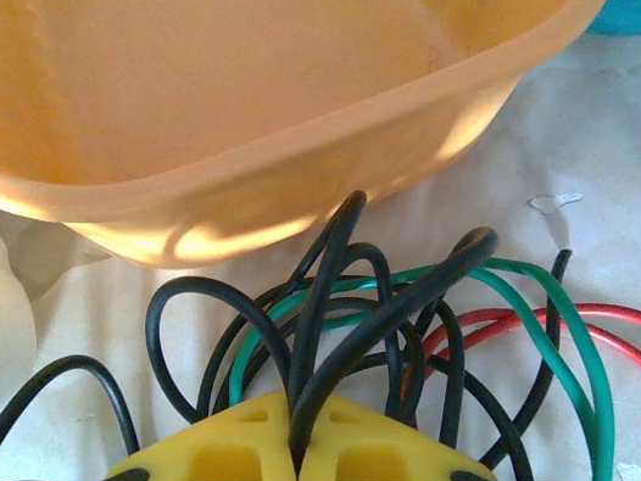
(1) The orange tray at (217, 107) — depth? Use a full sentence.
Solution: The distance between the lens and the orange tray at (217, 107) is 16.6 cm.
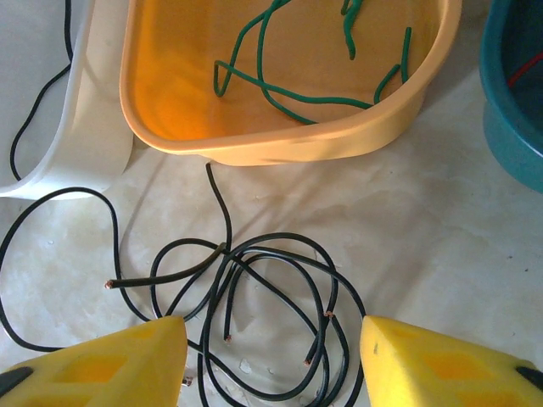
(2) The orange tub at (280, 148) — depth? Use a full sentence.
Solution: The distance between the lens and the orange tub at (280, 148) is 14.8 cm.
